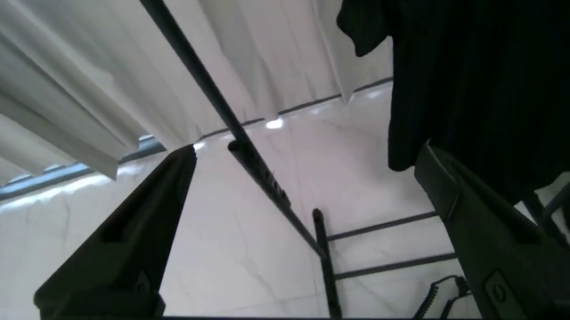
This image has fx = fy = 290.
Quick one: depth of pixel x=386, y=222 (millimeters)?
1081 millimeters.
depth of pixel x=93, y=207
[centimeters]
159.3 centimeters.
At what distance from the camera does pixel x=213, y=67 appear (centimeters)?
127.5 centimeters.
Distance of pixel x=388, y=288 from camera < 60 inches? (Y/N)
Y.
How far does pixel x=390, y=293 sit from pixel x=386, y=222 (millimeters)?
248 millimeters.
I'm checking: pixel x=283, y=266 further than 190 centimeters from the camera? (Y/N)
N.
